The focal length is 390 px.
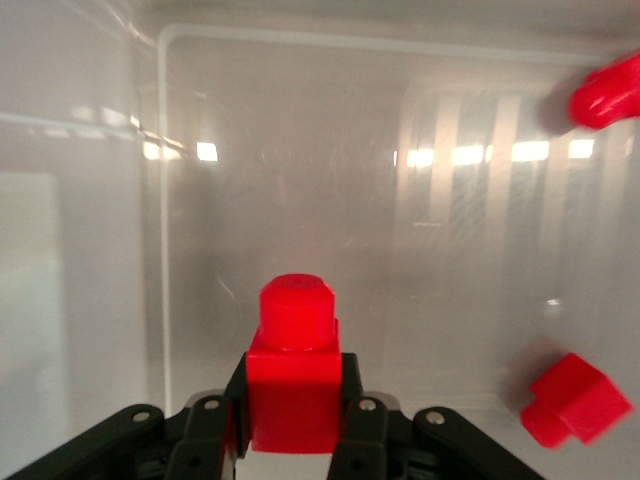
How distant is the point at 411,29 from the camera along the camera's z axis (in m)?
0.210

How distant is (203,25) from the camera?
0.206 m

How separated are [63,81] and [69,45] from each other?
0.062ft

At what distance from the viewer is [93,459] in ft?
0.309

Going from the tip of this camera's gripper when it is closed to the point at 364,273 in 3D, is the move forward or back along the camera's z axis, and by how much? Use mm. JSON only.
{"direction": "forward", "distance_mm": 73}

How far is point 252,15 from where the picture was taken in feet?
0.672

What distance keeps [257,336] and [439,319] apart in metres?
0.145

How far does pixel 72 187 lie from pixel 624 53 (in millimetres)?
327

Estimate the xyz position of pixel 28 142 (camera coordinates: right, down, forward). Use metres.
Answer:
(-0.165, -0.057, 0.215)

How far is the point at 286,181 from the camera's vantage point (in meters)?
0.224

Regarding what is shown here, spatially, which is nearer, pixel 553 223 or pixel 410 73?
pixel 410 73

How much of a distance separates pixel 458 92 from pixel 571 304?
0.154 metres

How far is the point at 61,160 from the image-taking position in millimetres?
218

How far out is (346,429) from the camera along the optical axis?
105 mm

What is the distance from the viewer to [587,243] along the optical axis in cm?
24.3

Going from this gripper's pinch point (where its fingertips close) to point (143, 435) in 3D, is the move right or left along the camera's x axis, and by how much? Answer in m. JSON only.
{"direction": "left", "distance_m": 0.038}

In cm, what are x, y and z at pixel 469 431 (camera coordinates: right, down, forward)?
(3.9, 5.0, 10.4)

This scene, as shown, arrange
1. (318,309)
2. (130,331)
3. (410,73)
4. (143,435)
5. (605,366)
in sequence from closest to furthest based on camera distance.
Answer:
1. (143,435)
2. (318,309)
3. (410,73)
4. (130,331)
5. (605,366)

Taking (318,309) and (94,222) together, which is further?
(94,222)

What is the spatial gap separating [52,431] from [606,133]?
0.383 meters

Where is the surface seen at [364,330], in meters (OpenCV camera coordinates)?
(0.026, 0.054, 0.244)

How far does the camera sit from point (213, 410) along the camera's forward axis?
115 mm

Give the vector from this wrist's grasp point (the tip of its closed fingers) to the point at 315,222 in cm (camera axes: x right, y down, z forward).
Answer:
(0.6, -7.5, 6.5)

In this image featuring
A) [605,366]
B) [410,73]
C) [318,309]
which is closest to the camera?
[318,309]

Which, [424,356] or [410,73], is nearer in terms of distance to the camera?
[410,73]

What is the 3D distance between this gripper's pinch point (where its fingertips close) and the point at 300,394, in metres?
0.039

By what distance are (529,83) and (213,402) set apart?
0.762 feet
